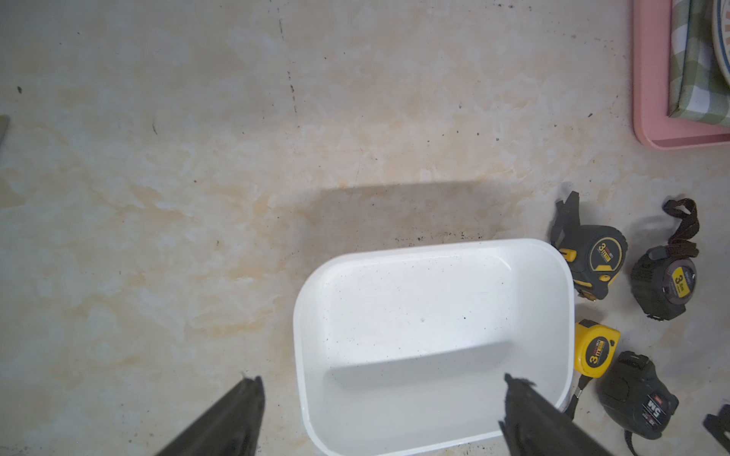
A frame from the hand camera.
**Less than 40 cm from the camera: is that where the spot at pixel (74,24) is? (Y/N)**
Y

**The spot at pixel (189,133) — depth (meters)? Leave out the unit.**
0.228

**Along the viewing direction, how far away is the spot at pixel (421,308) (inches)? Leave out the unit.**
10.7

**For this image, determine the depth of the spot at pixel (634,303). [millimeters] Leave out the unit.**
318

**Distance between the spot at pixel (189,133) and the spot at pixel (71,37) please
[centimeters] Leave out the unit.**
10.8

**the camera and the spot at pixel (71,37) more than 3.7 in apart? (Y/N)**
Y

